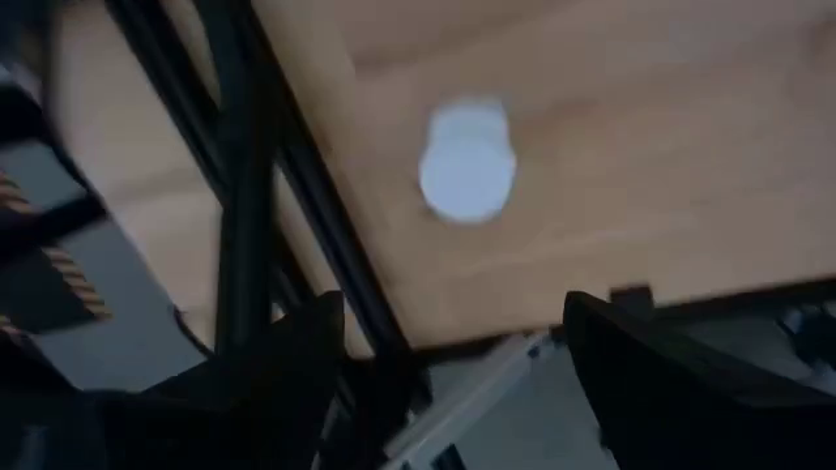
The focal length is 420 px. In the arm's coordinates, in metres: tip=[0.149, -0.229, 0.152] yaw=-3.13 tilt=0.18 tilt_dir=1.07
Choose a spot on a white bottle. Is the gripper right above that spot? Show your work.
White bottle: pixel (468, 162)
Going straight down, the gripper lands at: (461, 190)
Error right in the picture ≈ 0.003 m
Error up in the picture ≈ 0.012 m
Picture right, in the arm's axes = (cos(yaw), sin(yaw)) = (cos(-3.13), sin(-3.13)) = (-1.000, -0.012)
Picture up, in the arm's axes = (-sin(yaw), cos(yaw)) = (0.012, -1.000)
Move = error right * picture right + error up * picture up = 0.003 * (-1.000, -0.012) + 0.012 * (0.012, -1.000) = (-0.003, -0.012) m
Goal = tip + move = (0.149, -0.229) + (-0.003, -0.012) = (0.146, -0.241) m
Length of the move = sqrt((-0.003)^2 + (-0.012)^2) = 0.012 m
Lined up (within 0.02 m)? 0.012 < 0.02, so yes
